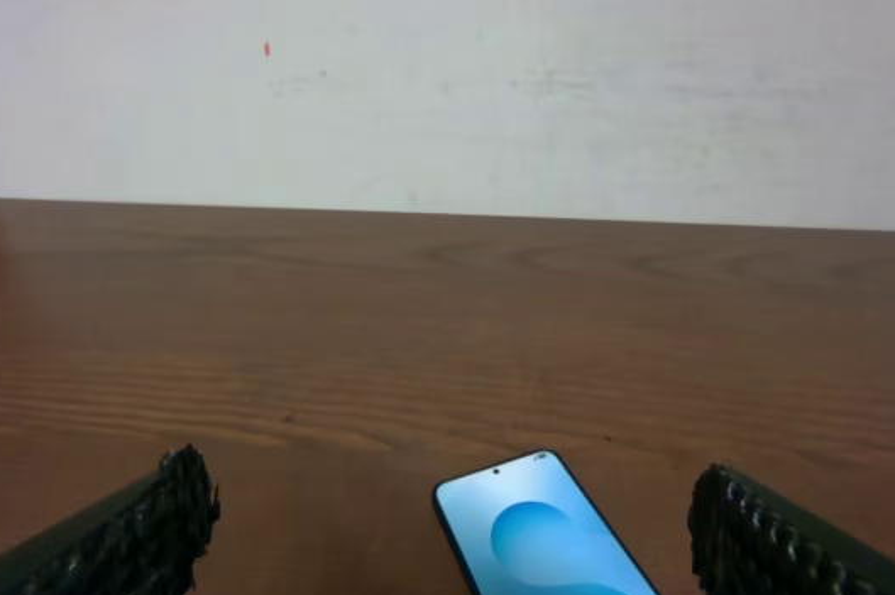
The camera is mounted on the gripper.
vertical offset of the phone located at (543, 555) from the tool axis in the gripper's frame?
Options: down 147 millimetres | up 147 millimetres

down 147 millimetres

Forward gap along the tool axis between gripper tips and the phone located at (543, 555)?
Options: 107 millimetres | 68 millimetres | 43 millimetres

107 millimetres

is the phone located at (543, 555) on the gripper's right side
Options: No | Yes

Yes

